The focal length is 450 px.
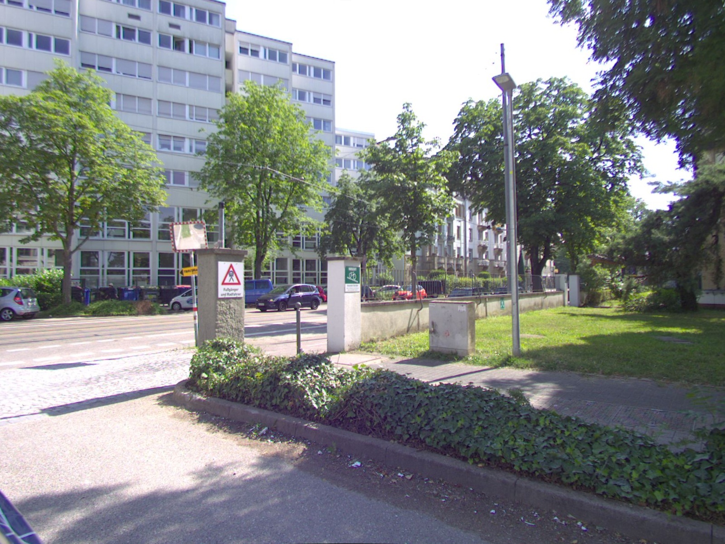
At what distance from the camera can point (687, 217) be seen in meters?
15.7

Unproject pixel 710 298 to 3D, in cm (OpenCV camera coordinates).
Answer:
(1538, 114, 2051)

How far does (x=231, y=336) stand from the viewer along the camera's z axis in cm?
672

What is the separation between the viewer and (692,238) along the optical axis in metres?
16.0

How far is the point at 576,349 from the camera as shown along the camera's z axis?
8184 millimetres

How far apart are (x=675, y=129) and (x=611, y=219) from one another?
31.8 meters

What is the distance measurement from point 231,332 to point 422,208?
597 inches

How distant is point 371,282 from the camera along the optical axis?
9996mm

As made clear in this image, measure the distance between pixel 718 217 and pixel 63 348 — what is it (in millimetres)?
20049

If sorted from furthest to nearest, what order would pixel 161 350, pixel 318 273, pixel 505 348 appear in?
pixel 318 273 > pixel 161 350 > pixel 505 348

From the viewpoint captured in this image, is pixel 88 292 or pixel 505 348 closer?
pixel 505 348

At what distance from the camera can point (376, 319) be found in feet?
32.5

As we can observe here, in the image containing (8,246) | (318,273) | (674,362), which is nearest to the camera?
(674,362)

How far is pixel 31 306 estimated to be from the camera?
21018 mm

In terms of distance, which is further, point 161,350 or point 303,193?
point 303,193

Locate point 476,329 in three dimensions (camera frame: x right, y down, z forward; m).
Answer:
(2.03, 1.01, 8.19)

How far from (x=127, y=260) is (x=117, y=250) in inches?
43.1

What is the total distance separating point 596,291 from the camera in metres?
26.2

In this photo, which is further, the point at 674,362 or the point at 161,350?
the point at 161,350

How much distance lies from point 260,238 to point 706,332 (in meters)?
30.7

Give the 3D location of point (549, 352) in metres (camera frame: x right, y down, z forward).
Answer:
(3.25, 1.37, 7.99)

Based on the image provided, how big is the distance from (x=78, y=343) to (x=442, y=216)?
1456cm

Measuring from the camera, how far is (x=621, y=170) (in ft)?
107
